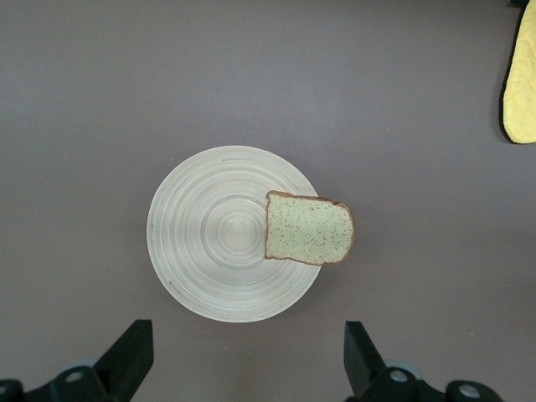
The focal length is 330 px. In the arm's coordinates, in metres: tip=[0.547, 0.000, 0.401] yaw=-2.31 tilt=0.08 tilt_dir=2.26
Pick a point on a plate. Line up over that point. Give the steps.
Plate: at (207, 213)
Going straight down, the gripper lands at: (267, 203)
Error right in the picture ~ -0.103 m
Error up in the picture ~ -0.016 m
Picture right, in the arm's axes = (cos(yaw), sin(yaw)) = (cos(-2.31), sin(-2.31)) = (-0.674, -0.739)
Picture up, in the arm's axes = (-sin(yaw), cos(yaw)) = (0.739, -0.674)
Move = error right * picture right + error up * picture up = -0.103 * (-0.674, -0.739) + (-0.016) * (0.739, -0.674) = (0.058, 0.087) m
Goal = tip + move = (0.547, 0.000) + (0.058, 0.087) = (0.605, 0.087) m
Length of the move = sqrt(0.058**2 + 0.087**2) = 0.105 m
Already lined up (within 0.02 m)? 0.105 >= 0.02, so no
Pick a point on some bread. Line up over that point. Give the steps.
Bread: at (310, 229)
Going straight down, the gripper lands at: (267, 203)
Error right in the picture ~ 0.068 m
Error up in the picture ~ -0.039 m
Picture right, in the arm's axes = (cos(yaw), sin(yaw)) = (cos(-2.31), sin(-2.31)) = (-0.674, -0.739)
Picture up, in the arm's axes = (-sin(yaw), cos(yaw)) = (0.739, -0.674)
Move = error right * picture right + error up * picture up = 0.068 * (-0.674, -0.739) + (-0.039) * (0.739, -0.674) = (-0.075, -0.024) m
Goal = tip + move = (0.547, 0.000) + (-0.075, -0.024) = (0.472, -0.024) m
Length of the move = sqrt((-0.075)**2 + (-0.024)**2) = 0.079 m
Already lined up (within 0.02 m)? 0.079 >= 0.02, so no
